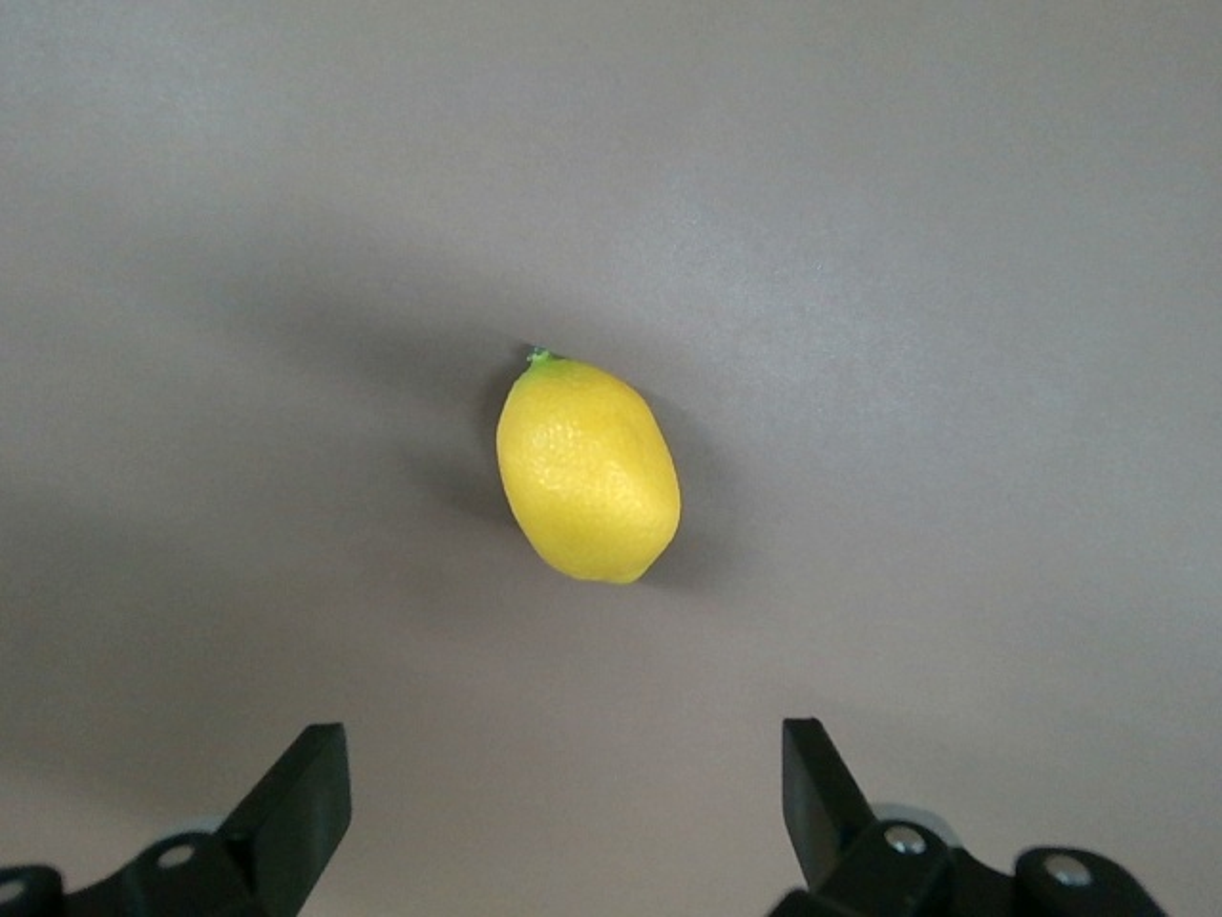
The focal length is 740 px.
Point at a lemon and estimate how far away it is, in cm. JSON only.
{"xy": [583, 457], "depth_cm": 25.7}
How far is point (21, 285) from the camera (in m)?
0.30
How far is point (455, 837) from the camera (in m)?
0.34
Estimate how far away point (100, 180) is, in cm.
29.5
